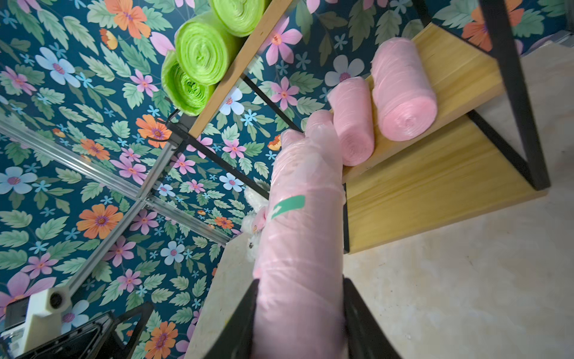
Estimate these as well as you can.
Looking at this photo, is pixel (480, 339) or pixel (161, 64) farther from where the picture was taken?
pixel (161, 64)

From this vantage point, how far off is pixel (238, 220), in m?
0.872 metres

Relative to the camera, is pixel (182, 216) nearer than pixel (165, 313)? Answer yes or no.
no

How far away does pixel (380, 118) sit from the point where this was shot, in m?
0.197 metres

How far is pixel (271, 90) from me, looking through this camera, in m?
0.494 metres

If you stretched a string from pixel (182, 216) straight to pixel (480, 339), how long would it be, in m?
0.962 metres

